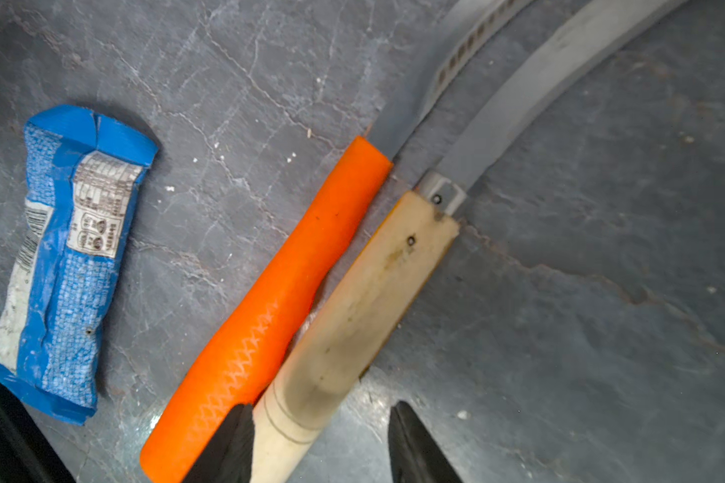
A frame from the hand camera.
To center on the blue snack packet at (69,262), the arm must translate left.
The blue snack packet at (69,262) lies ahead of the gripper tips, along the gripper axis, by 5.7cm.
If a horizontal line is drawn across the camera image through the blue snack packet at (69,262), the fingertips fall below it.
